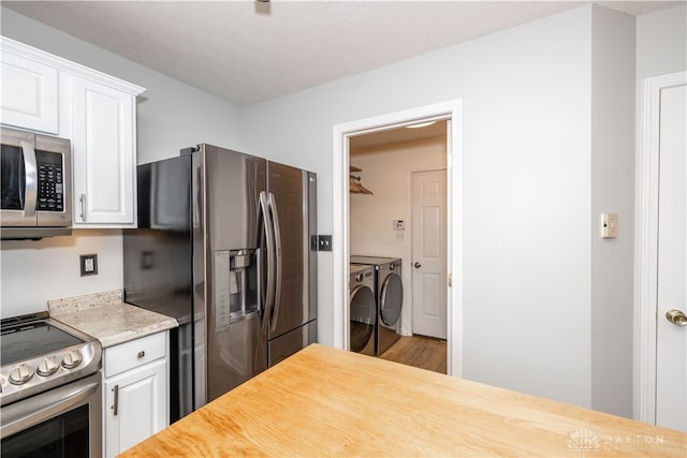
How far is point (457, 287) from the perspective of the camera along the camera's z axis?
6.01 ft

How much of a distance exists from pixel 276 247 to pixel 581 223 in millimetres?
1696

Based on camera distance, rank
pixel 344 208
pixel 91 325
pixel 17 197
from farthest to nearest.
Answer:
pixel 344 208
pixel 91 325
pixel 17 197

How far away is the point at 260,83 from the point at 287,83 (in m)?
0.21

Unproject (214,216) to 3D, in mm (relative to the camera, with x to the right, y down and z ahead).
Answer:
(-685, -68, 1596)

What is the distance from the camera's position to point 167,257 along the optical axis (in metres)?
1.69

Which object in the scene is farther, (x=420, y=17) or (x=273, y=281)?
(x=273, y=281)

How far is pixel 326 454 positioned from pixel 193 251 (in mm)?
1270

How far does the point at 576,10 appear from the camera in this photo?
1519 mm

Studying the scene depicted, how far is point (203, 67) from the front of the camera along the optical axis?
2074mm

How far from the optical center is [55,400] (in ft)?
3.83

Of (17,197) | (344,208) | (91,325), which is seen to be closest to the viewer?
(17,197)

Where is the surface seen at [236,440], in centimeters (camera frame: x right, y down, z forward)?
(-23, 45, 65)

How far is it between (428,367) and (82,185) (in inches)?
120

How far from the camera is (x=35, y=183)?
4.26 ft

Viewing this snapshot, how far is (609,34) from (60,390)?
2978mm

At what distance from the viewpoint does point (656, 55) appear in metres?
1.58

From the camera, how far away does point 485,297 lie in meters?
1.75

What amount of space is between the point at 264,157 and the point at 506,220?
1.99 m

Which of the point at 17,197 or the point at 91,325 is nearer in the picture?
the point at 17,197

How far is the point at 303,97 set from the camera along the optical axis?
2.46 metres

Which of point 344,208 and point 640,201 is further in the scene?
point 344,208

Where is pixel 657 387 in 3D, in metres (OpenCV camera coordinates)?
(1.67, 0.85, 1.60)
